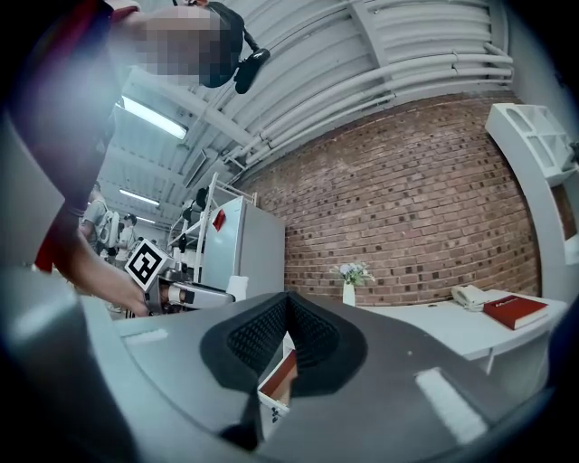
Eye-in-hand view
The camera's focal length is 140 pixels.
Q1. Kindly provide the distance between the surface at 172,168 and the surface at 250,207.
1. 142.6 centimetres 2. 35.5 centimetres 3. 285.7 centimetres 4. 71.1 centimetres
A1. 3. 285.7 centimetres

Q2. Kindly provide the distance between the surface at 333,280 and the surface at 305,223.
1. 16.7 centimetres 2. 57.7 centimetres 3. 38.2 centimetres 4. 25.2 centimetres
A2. 2. 57.7 centimetres

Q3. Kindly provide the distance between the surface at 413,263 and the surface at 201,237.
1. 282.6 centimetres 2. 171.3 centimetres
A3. 2. 171.3 centimetres

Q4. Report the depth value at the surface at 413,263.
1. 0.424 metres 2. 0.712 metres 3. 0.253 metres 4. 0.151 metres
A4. 2. 0.712 metres

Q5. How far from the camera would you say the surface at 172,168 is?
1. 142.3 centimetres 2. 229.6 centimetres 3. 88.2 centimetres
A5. 2. 229.6 centimetres

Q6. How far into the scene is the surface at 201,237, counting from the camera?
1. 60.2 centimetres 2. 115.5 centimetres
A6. 2. 115.5 centimetres

